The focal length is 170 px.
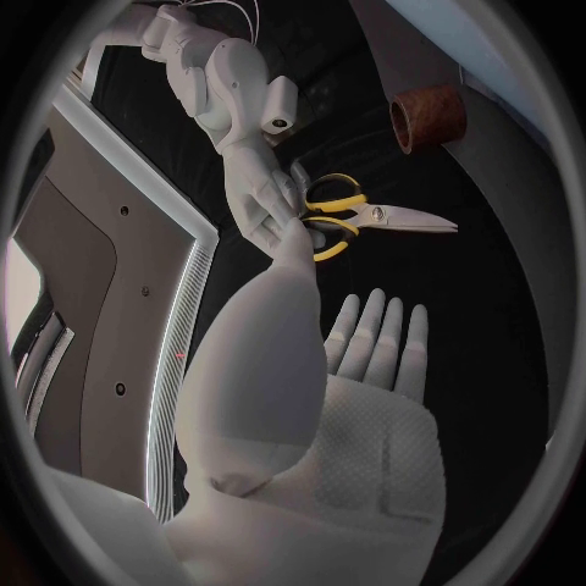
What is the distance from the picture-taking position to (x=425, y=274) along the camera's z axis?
0.442 m

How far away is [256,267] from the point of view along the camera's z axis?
3.236 feet

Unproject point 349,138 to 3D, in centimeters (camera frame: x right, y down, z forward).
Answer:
(35.5, -79.9, 85.2)

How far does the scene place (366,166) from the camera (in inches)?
28.78

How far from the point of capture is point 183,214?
1.246m

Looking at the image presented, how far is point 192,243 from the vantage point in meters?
1.348

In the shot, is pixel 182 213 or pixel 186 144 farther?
pixel 182 213

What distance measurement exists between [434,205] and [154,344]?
1782 millimetres

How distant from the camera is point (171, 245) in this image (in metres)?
1.168

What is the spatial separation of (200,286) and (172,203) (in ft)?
2.188

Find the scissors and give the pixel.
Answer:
(366, 220)

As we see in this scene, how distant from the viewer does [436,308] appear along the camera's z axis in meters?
0.391

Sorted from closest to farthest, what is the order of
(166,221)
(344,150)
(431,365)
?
(431,365) → (344,150) → (166,221)

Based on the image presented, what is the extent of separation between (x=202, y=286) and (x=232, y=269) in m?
0.451

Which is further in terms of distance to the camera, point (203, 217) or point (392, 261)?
point (203, 217)

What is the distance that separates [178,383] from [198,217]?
3.939ft

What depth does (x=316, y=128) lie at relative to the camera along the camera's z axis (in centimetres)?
90.3

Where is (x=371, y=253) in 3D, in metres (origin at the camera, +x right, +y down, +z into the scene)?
(0.295, -0.123, 0.585)
